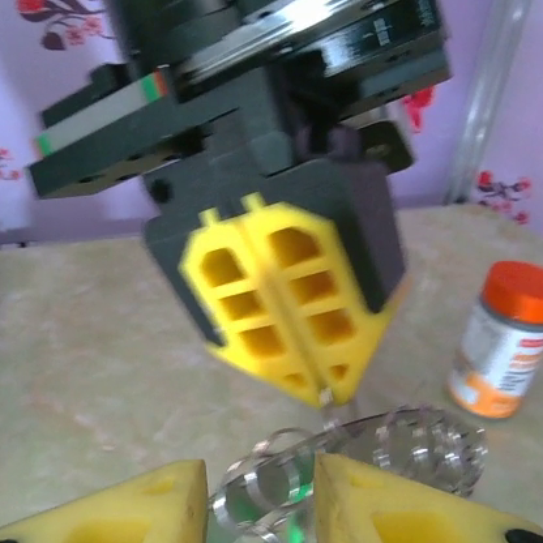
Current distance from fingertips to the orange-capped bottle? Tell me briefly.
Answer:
roughly 0.286 m
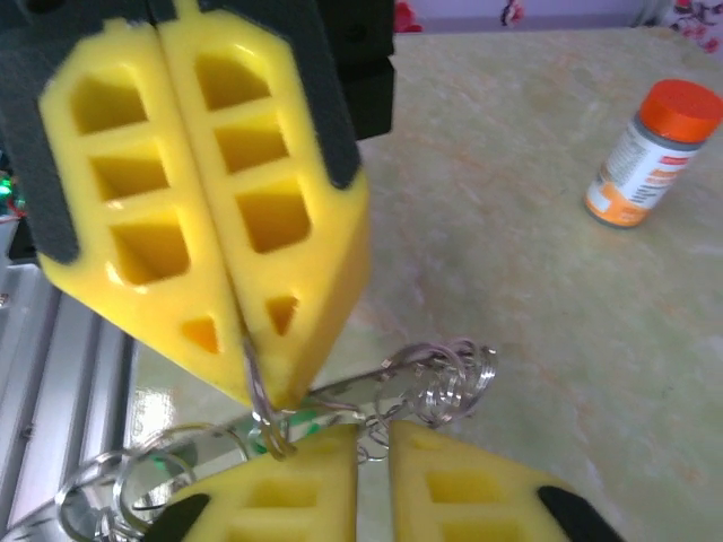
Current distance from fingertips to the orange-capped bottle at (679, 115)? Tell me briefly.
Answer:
roughly 0.324 m
